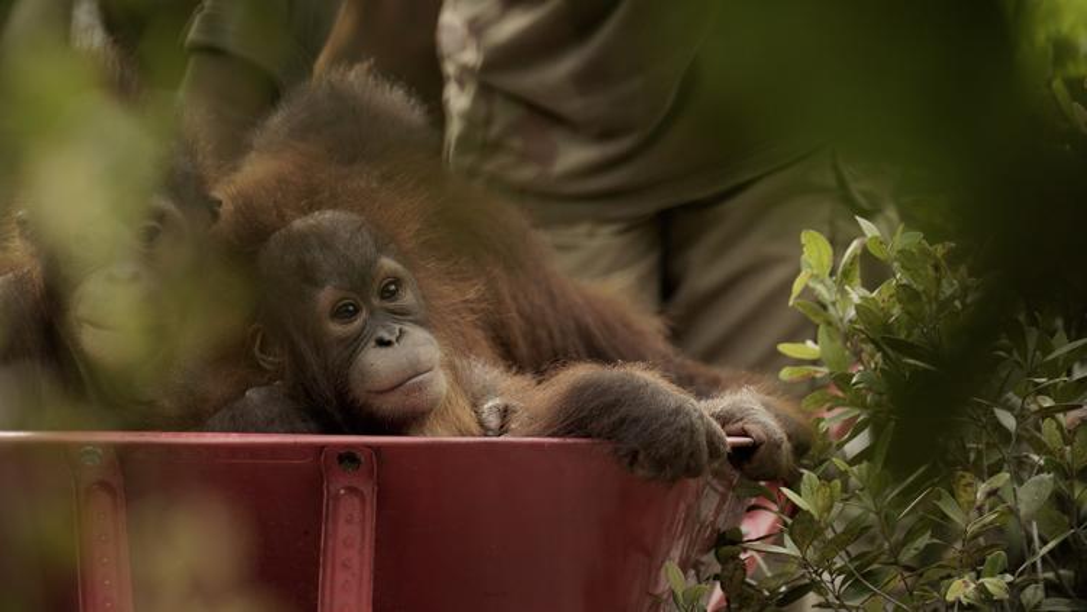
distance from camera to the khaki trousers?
The camera is separated from the khaki trousers by 2.28 metres.
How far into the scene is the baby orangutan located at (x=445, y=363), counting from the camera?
Measured from the camera, the baby orangutan located at (x=445, y=363) is 1.74 metres away.
